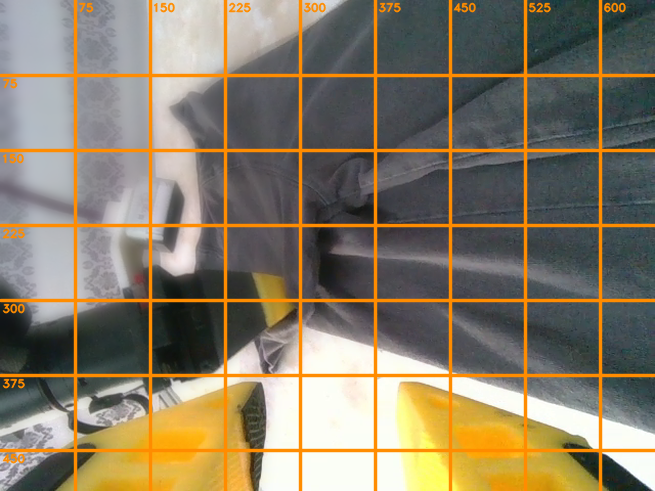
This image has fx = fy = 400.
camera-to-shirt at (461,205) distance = 8 inches.
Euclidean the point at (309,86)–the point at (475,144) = 6 inches.
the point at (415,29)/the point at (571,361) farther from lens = The point at (415,29).
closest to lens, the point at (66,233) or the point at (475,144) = The point at (475,144).
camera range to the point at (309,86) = 12 inches.
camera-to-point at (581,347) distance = 7 inches.
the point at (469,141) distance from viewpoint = 7 inches.
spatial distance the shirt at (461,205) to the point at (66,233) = 24 inches.
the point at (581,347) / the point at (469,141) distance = 4 inches.
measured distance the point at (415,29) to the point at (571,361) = 8 inches.
